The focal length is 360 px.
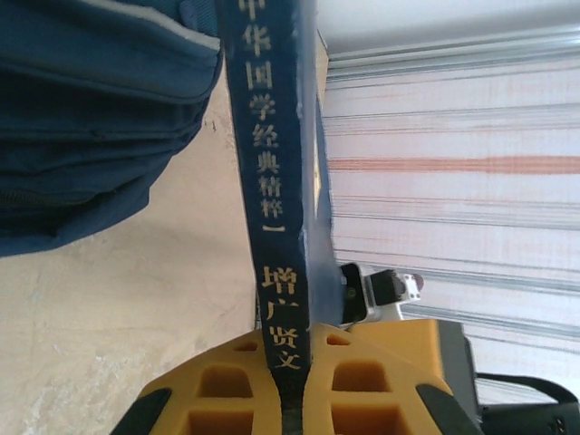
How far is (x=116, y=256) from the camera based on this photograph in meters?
0.29

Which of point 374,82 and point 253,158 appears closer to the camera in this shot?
point 253,158

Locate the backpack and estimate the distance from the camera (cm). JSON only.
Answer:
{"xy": [82, 119], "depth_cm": 19.5}

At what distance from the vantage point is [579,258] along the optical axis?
0.60m

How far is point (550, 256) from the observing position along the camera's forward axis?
61.5 centimetres

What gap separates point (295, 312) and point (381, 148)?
75.1cm

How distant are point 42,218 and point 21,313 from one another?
8.3 cm

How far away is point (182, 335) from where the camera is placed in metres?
0.38

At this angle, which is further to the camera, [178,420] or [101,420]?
[101,420]

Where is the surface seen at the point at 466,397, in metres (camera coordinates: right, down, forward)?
(0.062, 0.062, 0.122)

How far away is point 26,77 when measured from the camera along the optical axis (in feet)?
0.55

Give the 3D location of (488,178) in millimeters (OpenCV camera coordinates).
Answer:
(387, -76, 676)

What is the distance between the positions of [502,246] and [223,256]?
0.52m

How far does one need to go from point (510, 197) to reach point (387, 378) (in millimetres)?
715

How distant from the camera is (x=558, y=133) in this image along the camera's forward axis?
643 millimetres

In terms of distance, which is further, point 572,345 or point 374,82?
point 374,82

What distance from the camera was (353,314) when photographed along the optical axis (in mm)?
221

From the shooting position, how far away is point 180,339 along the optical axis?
374 millimetres
